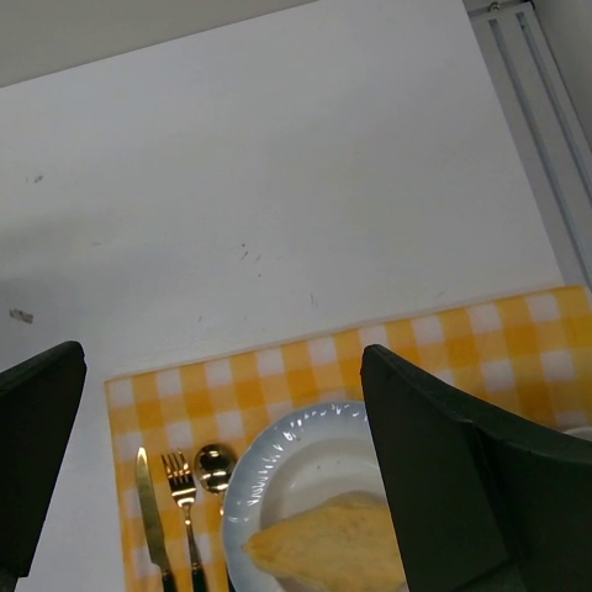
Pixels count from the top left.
### Project the fingertip-to-knife vector onto the approach axis: how long is it, in centimetres? Just the number.
4.3

### is the knife left of the jaws
yes

